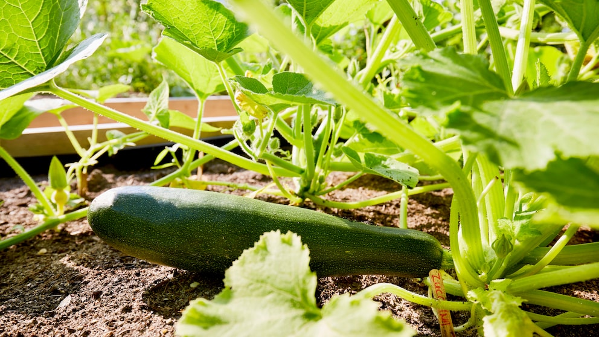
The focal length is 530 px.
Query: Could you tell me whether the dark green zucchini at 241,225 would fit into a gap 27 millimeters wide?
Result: No
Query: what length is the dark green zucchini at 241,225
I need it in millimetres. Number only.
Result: 274
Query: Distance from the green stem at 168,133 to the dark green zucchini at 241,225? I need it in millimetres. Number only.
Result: 96
